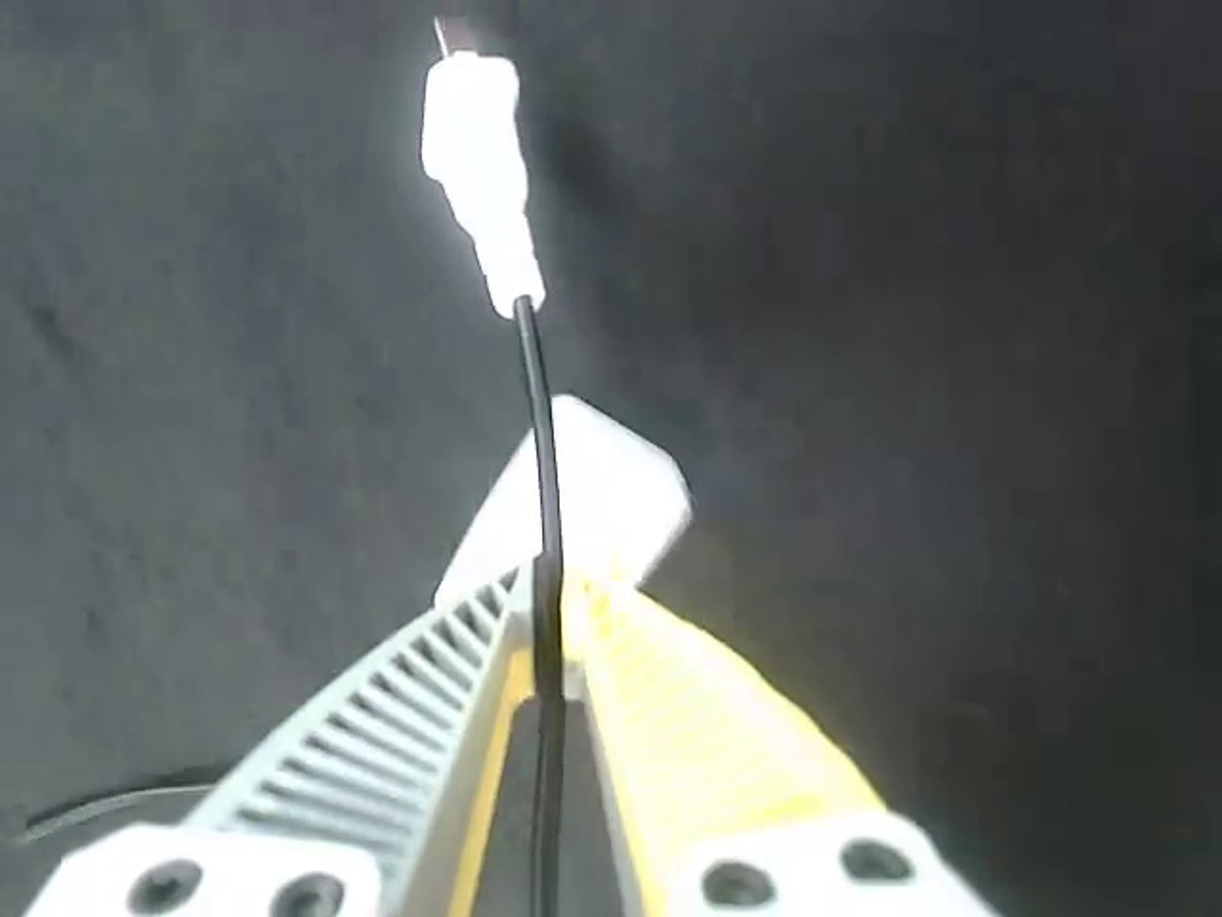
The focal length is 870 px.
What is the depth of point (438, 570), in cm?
19.2
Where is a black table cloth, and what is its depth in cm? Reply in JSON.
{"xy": [955, 289], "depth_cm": 17.1}
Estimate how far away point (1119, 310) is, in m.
0.171
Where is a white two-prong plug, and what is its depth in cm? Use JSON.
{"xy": [478, 142], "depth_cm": 13.8}
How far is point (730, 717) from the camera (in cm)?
9.6
